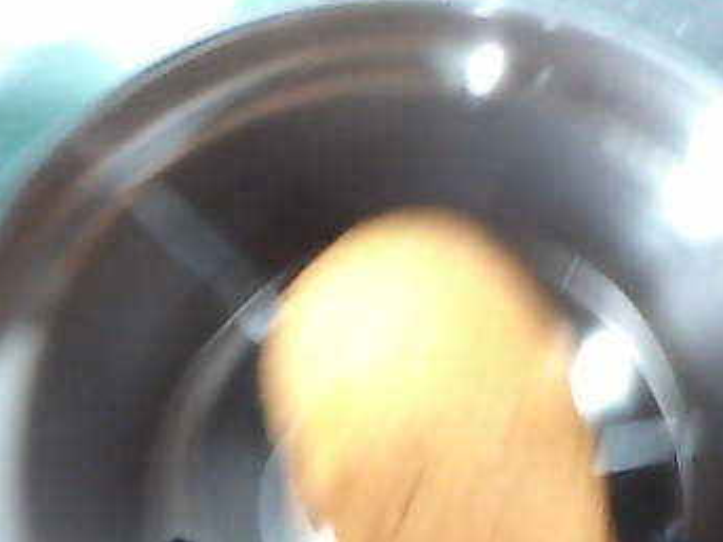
Relative to the camera, is the spot at x=428, y=408 nearer than the spot at x=15, y=81?
(1) Yes
(2) No
Answer: (1)
How far is the spot at x=361, y=405 from where the picture was taken?
(1) 15 cm
(2) 10 cm
Answer: (1)
how far apart the spot at x=15, y=81 and the spot at x=361, y=405
(1) 32 cm
(2) 10 cm
(3) 18 cm
Answer: (2)
